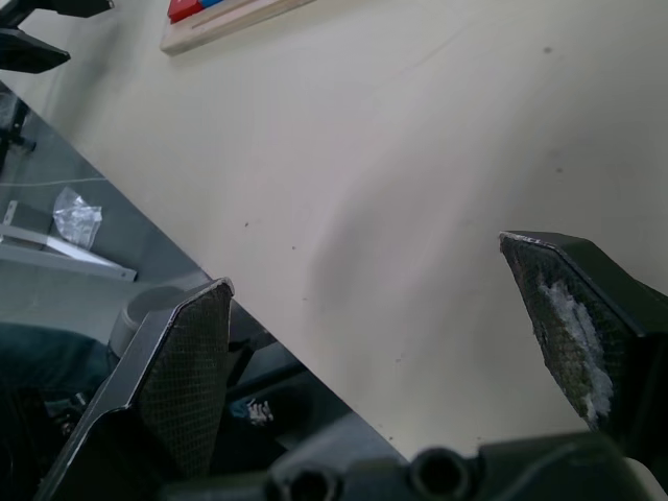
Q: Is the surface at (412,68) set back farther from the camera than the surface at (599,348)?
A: yes
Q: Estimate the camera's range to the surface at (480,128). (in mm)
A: 138 millimetres
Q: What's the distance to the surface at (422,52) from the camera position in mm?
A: 156 millimetres
